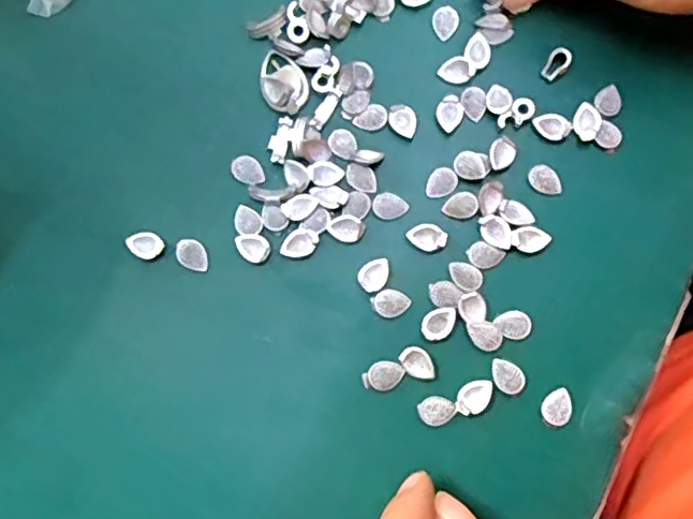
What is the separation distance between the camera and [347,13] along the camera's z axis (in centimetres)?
26.0

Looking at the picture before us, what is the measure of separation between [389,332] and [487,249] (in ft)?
0.154

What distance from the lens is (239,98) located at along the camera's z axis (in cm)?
25.7

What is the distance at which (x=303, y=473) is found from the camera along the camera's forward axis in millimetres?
232

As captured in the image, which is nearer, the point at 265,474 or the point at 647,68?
the point at 265,474

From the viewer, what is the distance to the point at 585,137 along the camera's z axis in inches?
9.77

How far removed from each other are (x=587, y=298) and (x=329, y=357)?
0.095 m

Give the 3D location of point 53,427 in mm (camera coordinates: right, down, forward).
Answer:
(-104, 59, 234)

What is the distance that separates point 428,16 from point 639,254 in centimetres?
12.2

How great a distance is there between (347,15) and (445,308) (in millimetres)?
120

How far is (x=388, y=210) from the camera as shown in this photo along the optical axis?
0.808 ft

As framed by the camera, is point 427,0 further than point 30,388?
Yes

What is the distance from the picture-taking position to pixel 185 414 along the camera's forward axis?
9.29 inches

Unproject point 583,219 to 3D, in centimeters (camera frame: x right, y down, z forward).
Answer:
(8.7, -1.5, 24.4)

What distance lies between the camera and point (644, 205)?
246 millimetres

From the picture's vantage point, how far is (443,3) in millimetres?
263

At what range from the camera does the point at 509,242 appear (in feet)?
0.789

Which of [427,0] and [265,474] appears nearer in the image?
[265,474]

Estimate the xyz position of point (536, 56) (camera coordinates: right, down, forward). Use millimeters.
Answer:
(74, -79, 258)

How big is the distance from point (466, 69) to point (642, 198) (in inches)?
3.23

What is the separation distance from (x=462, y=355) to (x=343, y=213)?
2.63 inches
